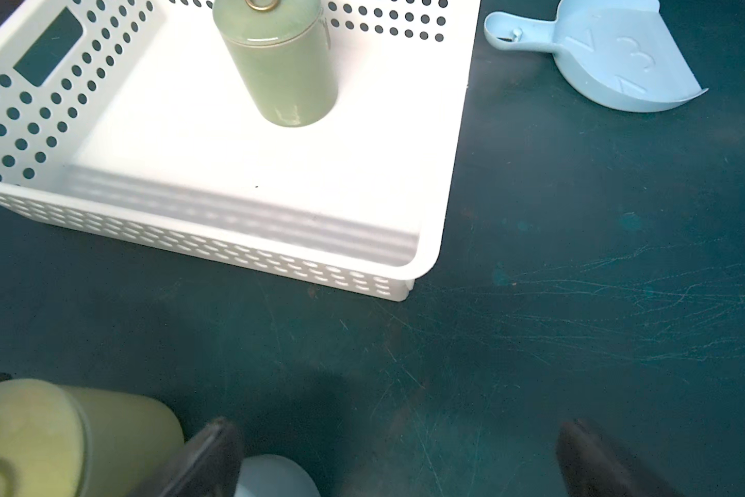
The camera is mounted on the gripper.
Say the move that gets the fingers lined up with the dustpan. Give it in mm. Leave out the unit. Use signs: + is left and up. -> -215, +111
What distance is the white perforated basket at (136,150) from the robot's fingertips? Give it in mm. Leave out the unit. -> 345
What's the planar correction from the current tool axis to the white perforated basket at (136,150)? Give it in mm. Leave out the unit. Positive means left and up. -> +236, +24
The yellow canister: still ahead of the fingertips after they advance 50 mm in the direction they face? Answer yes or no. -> No
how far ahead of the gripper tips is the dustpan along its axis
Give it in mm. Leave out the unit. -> 352
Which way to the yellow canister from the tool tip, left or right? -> left
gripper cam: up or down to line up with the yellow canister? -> down
